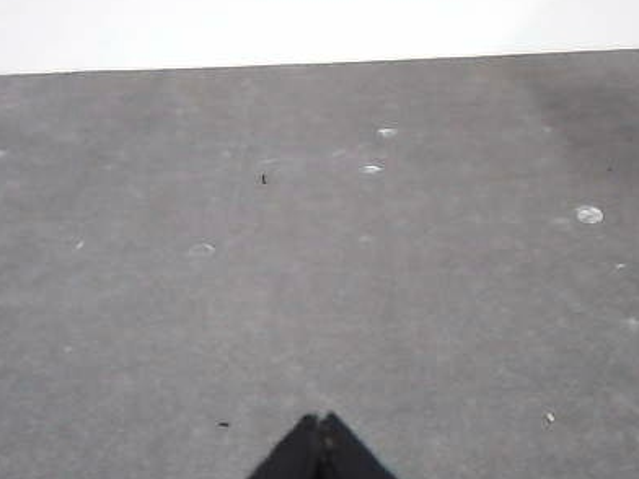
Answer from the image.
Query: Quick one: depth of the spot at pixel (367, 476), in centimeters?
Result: 10.2 cm.
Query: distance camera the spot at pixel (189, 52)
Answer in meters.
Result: 0.747 m.
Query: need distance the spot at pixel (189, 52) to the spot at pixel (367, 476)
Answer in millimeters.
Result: 694 mm.
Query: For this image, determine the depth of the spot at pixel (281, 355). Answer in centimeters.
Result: 34.2 cm.
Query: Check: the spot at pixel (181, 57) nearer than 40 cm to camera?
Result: No.
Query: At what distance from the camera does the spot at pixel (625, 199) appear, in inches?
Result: 18.3 in.
